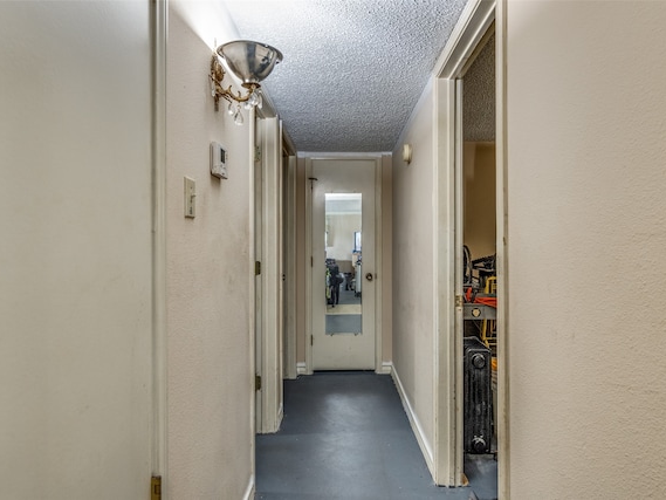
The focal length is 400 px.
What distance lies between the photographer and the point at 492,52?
195 centimetres

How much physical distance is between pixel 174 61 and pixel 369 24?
2.83 feet

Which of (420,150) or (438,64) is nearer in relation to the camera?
(438,64)

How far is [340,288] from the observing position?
13.1 ft

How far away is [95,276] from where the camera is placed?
30.8 inches

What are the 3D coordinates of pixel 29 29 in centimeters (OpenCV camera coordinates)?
(-46, -34, 62)

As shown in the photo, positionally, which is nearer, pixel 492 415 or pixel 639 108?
pixel 639 108

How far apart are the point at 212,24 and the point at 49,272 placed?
115cm

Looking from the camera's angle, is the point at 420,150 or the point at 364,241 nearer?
the point at 420,150

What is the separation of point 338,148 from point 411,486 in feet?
9.07

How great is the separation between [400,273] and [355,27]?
2151 millimetres

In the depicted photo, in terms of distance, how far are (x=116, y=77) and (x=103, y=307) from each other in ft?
1.58

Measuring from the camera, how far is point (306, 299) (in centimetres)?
397

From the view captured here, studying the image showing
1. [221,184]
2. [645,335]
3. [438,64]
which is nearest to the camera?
[645,335]

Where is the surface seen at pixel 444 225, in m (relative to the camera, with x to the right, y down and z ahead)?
(0.58, -0.13, 2.07)

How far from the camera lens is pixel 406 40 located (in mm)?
1764

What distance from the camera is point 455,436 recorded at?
83.0 inches

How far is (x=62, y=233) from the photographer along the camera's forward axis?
0.69 meters

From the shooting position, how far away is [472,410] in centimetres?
232

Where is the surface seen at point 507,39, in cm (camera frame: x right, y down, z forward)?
(52, -63, 117)

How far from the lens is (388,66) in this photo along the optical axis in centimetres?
202

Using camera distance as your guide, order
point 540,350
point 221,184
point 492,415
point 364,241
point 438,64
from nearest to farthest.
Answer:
point 540,350
point 221,184
point 438,64
point 492,415
point 364,241

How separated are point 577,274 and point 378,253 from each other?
3.15 metres
